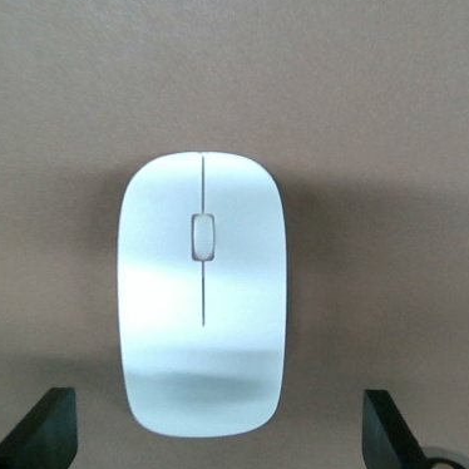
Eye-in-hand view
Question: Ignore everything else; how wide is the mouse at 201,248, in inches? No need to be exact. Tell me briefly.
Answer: Somewhere near 2 inches.

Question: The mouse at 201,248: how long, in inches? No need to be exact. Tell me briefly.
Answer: Roughly 4 inches at its longest.

